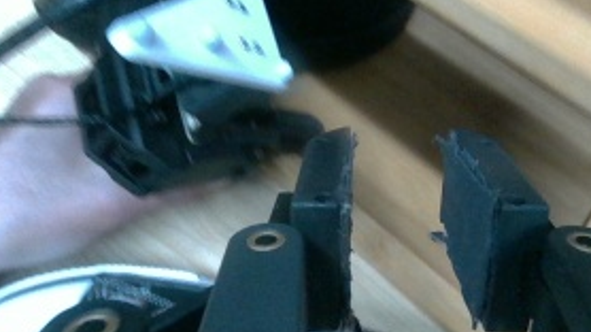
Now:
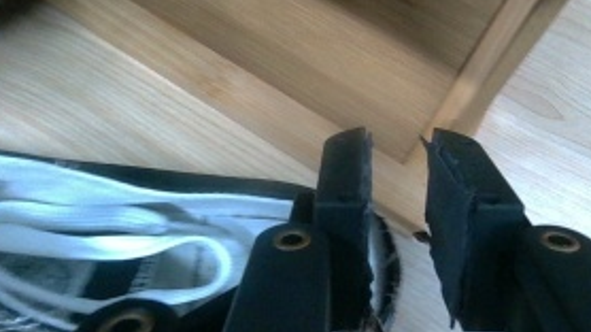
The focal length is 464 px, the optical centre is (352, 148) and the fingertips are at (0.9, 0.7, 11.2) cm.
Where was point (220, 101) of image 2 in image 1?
[380, 264]
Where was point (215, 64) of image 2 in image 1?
[378, 234]
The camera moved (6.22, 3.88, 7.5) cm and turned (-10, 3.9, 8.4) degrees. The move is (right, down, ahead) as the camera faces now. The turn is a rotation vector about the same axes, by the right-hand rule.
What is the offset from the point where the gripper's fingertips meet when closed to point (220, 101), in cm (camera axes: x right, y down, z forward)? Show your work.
In image 1: (380, 264)
Lens distortion: small
With the camera's turn undone = (380, 264) rotated by (10, -3.9, -8.4) degrees = (358, 178)
Disparity in x = 358 - 220 = 138 px
Pixels from centre = 358 - 352 = 6 px
Depth = (focal length · move right - pixels from centre · move ahead) / disparity = (464 · 6.22 - 6 · 7.5) / 138 = (2886.08 - 45) / 138 = 2841.08 / 138 = 20.6 cm
Right of the camera = (x - centre x) · depth / focal length = (220 - 352) · 20.6 / 464 = -5.9 cm
Down from the camera = (y - centre y) · depth / focal length = (101 - 148) · 20.6 / 464 = -2.1 cm
Offset = (right, down, depth) - fingertips = (-5.9, -2.1, 20.6) - (0.9, 0.7, 11.2) = (-6.8, -2.8, 9.4) cm
Between the fingers? no
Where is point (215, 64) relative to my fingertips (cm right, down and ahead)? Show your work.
In image 1: (378, 234)
Lens distortion: small
With the camera's turn undone = (378, 234) rotated by (10, -3.9, -8.4) degrees = (352, 150)
Disparity in x = 352 - 215 = 137 px
Pixels from centre = 352 - 352 = 0 px
Depth = (focal length · move right - pixels from centre · move ahead) / disparity = (464 · 6.22 - 0 · 7.5) / 137 = (2886.08 - 0) / 137 = 2886.08 / 137 = 21.1 cm
Right of the camera = (x - centre x) · depth / focal length = (215 - 352) · 21.1 / 464 = -6.2 cm
Down from the camera = (y - centre y) · depth / focal length = (64 - 148) · 21.1 / 464 = -3.8 cm
Offset = (right, down, depth) - fingertips = (-6.2, -3.8, 21.1) - (0.9, 0.7, 11.2) = (-7.1, -4.5, 9.9) cm
Between the fingers? no
